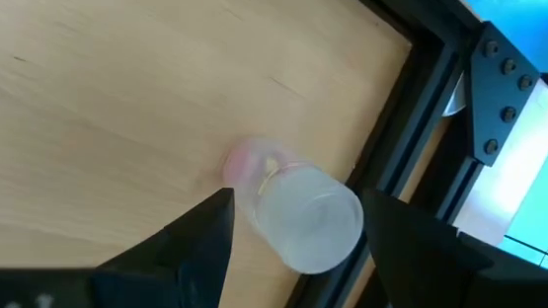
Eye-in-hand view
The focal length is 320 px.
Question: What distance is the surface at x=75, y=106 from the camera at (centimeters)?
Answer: Around 11.4 cm

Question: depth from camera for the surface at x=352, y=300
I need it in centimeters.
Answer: Around 20.8 cm

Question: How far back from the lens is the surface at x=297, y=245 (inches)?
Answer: Around 4.1 in

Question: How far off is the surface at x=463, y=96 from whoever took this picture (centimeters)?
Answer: Around 17.3 cm

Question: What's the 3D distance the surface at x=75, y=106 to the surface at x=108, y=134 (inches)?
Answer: Around 0.6 in

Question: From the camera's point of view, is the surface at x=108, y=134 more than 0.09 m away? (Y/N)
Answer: Y

